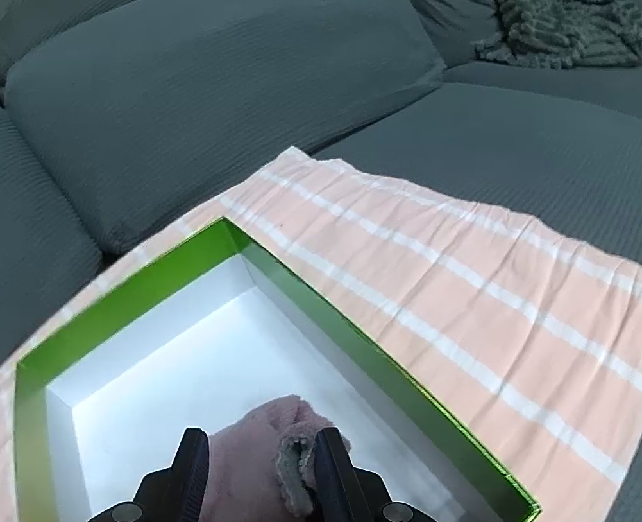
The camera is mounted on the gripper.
Say the depth of point (x=25, y=433). (in centimeters)
Answer:
18.1 centimeters
Could you estimate how far point (x=528, y=512) is from the camera, in centimeters?
Answer:
9.8 centimeters
Between point (x=210, y=103) and point (x=102, y=322), which is further from where the shot was taken?
Answer:
point (x=210, y=103)
